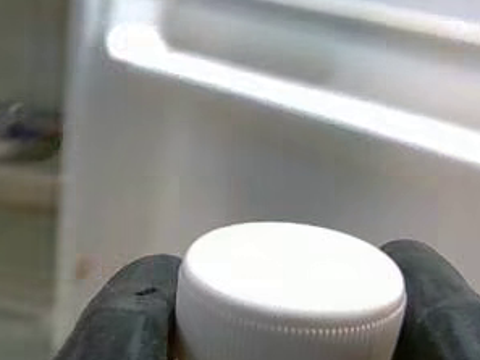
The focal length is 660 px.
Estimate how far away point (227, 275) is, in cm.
7.8
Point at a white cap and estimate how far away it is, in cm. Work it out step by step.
Pixel: (290, 309)
Opposite edges: (176, 321), (401, 321)
Span in pixels = 401 - 176 = 225 px
Actual span ≈ 2.6 cm
Distance from the camera = focal length * actual span / span in pixels = 660 * 2.6 / 225 = 7.6 cm
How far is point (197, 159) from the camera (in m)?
0.388
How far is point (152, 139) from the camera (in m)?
0.395
